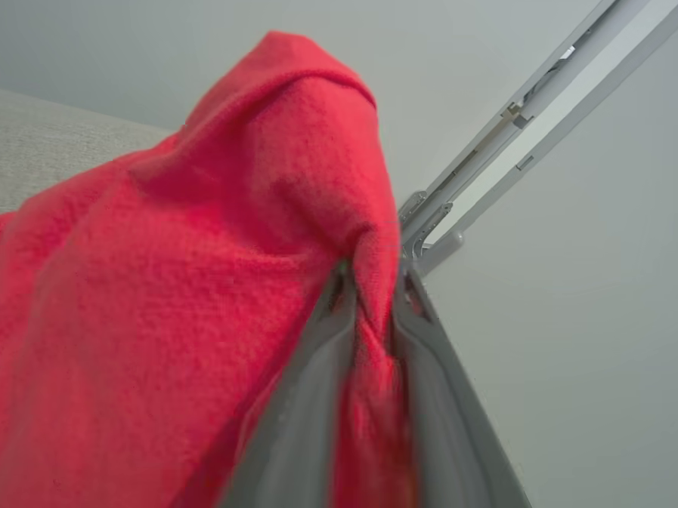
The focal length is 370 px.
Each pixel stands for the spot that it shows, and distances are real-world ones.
Between the spot at 409,14 and the spot at 425,163, the distance is 32 centimeters.
Looking at the spot at 409,14 and the spot at 425,163, the camera sits closer to the spot at 409,14.
The direct distance between the spot at 19,53 and the spot at 235,7 works out to 27 centimeters.
The depth of the spot at 235,7 is 50 centimeters.
The estimated depth of the spot at 19,53 from the camera is 47 centimeters.
The camera sees the spot at 453,38 at a depth of 61 centimeters.
